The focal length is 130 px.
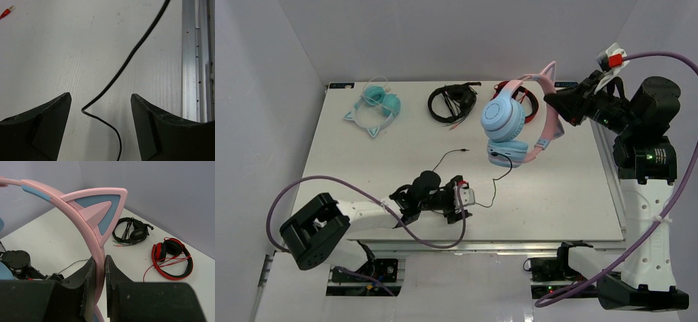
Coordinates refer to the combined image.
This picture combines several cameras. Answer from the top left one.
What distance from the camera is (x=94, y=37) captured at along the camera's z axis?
240 mm

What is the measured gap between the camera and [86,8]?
0.26m

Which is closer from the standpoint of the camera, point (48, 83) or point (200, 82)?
point (200, 82)

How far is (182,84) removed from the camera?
190 millimetres

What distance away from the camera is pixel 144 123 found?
0.10 metres

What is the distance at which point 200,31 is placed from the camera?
0.20 m

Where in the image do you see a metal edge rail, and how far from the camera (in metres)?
(193, 67), 0.193 metres

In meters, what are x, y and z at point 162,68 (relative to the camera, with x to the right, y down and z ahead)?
(0.089, -0.021, 0.201)

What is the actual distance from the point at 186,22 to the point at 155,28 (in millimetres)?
50

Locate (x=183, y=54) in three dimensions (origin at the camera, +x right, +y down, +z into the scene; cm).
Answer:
(12.1, -4.2, 20.0)

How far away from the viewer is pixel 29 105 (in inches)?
9.22

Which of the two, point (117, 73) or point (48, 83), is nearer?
point (117, 73)

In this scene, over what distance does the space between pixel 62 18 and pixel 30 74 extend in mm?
128

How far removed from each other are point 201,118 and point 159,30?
14.6 centimetres

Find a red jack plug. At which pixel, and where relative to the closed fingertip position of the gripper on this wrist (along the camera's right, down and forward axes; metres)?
[7, 12], offset (-0.219, -0.175, 0.151)

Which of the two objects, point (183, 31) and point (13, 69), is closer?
point (183, 31)

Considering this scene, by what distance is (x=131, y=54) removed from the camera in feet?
0.70

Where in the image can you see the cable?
(133, 51)

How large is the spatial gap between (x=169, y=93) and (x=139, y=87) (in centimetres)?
4.4

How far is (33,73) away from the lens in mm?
249
